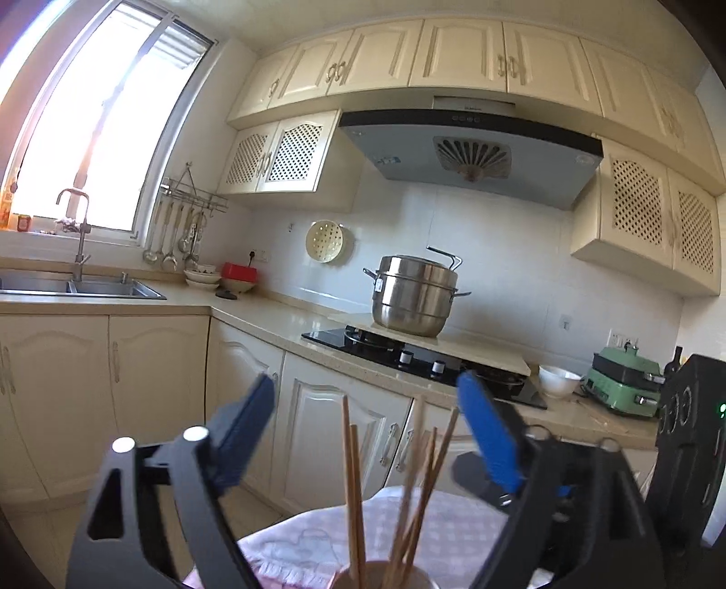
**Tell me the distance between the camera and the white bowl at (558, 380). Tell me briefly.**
Somewhere near 65.7 cm.

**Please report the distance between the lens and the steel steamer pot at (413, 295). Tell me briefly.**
Around 88.2 cm.

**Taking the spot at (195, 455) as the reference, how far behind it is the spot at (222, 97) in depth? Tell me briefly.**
Around 108.2 cm, I think.

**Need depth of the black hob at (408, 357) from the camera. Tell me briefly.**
Close to 77.3 cm.

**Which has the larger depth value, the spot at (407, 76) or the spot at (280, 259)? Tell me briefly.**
Probably the spot at (280, 259).

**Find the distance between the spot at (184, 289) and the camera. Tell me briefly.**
About 112.4 cm.

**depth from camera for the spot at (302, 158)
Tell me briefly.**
Close to 114.1 cm.

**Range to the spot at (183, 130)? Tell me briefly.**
Somewhere near 104.3 cm.

